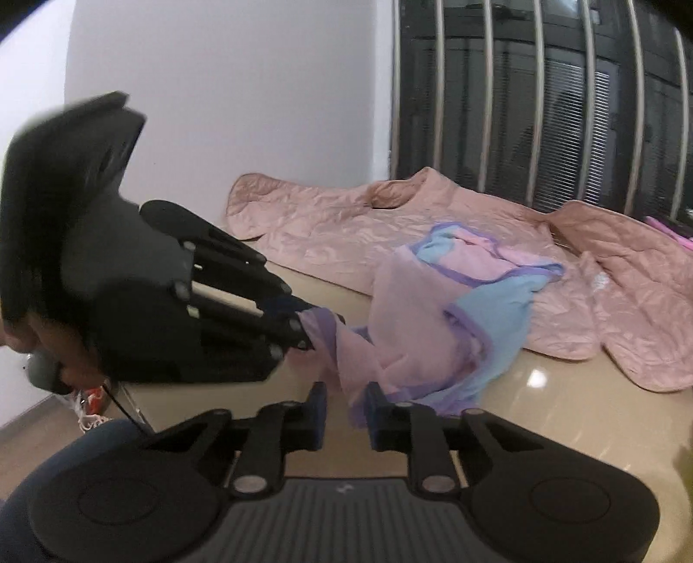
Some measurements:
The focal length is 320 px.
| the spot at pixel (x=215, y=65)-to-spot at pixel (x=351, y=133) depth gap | 40.8 cm |
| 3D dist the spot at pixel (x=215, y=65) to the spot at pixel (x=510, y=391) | 71.6 cm |
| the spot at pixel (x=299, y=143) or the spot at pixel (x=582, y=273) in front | The spot at pixel (x=582, y=273) |
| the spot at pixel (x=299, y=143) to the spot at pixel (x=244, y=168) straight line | 18.1 cm |
